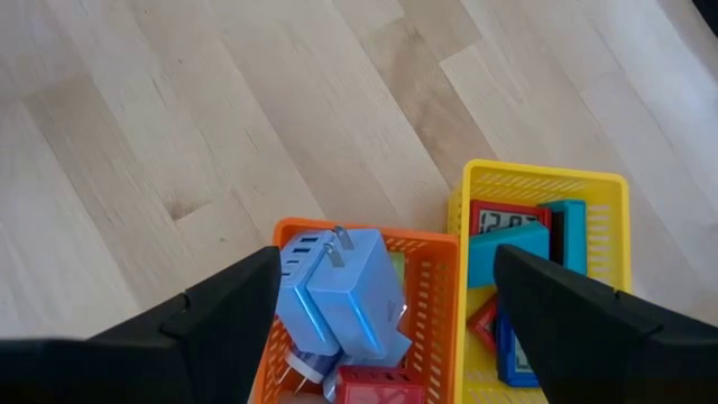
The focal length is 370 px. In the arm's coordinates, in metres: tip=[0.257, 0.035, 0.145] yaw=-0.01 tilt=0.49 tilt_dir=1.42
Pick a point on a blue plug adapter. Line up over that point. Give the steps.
Blue plug adapter: at (336, 299)
Going straight down, the gripper lands at: (366, 256)
Error right in the picture ≈ -0.016 m
Error up in the picture ≈ -0.020 m
Picture right, in the arm's axes = (cos(yaw), sin(yaw)) = (cos(-0.01), sin(-0.01)) = (1.000, -0.010)
Picture up, in the arm's axes = (-sin(yaw), cos(yaw)) = (0.010, 1.000)
Move = error right · picture right + error up · picture up = -0.016 · (1.000, -0.010) + (-0.020) · (0.010, 1.000) = (-0.016, -0.020) m
Target = tip + move = (0.257, 0.035) + (-0.016, -0.020) = (0.241, 0.015) m
Length of the move = √((-0.016)² + (-0.020)²) = 0.026 m
Lined up already (within 0.02 m)? 0.026 ≥ 0.02, so no
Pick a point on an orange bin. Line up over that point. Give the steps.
Orange bin: at (417, 237)
Going straight down, the gripper lands at: (366, 256)
Error right in the picture ≈ 0.033 m
Error up in the picture ≈ 0.011 m
Picture right, in the arm's axes = (cos(yaw), sin(yaw)) = (cos(-0.01), sin(-0.01)) = (1.000, -0.010)
Picture up, in the arm's axes = (-sin(yaw), cos(yaw)) = (0.010, 1.000)
Move = error right · picture right + error up · picture up = 0.033 · (1.000, -0.010) + 0.011 · (0.010, 1.000) = (0.033, 0.011) m
Target = tip + move = (0.257, 0.035) + (0.033, 0.011) = (0.290, 0.046) m
Length of the move = √(0.033² + 0.011²) = 0.035 m
Lined up already (within 0.02 m)? 0.035 ≥ 0.02, so no
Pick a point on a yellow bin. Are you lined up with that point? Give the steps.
Yellow bin: at (539, 174)
Going straight down, the gripper lands at: (366, 256)
Error right in the picture ≈ 0.112 m
Error up in the picture ≈ 0.052 m
Picture right, in the arm's axes = (cos(yaw), sin(yaw)) = (cos(-0.01), sin(-0.01)) = (1.000, -0.010)
Picture up, in the arm's axes = (-sin(yaw), cos(yaw)) = (0.010, 1.000)
Move = error right · picture right + error up · picture up = 0.112 · (1.000, -0.010) + 0.052 · (0.010, 1.000) = (0.113, 0.051) m
Target = tip + move = (0.257, 0.035) + (0.113, 0.051) = (0.370, 0.086) m
Length of the move = √(0.113² + 0.051²) = 0.124 m
Lined up (within 0.02 m)? 0.124 ≥ 0.02, so no
